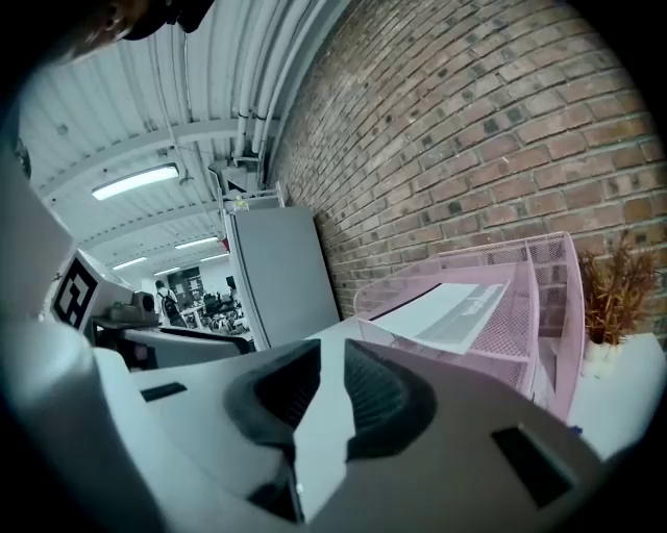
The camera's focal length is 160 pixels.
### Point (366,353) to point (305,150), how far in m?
1.283 m.

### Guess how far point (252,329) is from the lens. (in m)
0.764 m.

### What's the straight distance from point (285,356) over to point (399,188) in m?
0.620 m.

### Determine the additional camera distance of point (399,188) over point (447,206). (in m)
0.124 m.

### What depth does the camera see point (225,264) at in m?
4.597 m.

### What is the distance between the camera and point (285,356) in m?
0.075 m.

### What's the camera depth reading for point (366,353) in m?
0.085 m.

